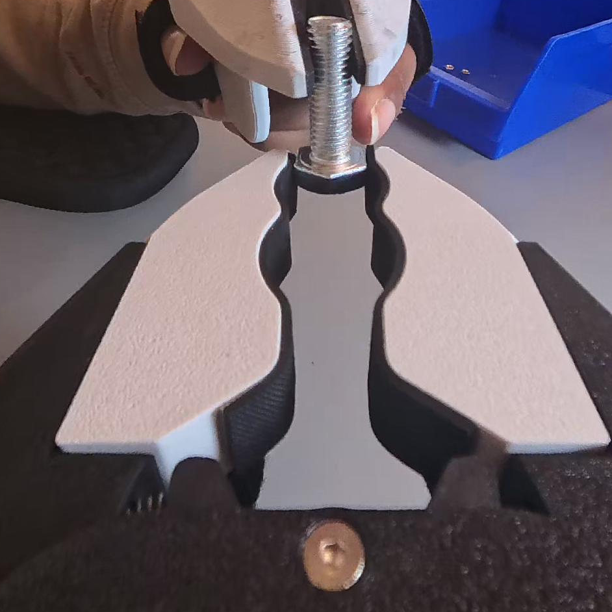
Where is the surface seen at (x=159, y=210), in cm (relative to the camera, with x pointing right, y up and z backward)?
(-8.8, 6.2, -31.5)

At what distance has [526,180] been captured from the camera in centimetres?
36.2

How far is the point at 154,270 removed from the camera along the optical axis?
0.299ft

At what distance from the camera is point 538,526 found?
5.7cm

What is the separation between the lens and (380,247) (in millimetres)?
101

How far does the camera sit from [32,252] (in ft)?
0.938

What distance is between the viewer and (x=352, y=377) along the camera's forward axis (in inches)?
9.79

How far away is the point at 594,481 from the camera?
2.51 inches

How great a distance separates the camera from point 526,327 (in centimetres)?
7.9

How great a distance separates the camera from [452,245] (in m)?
0.093
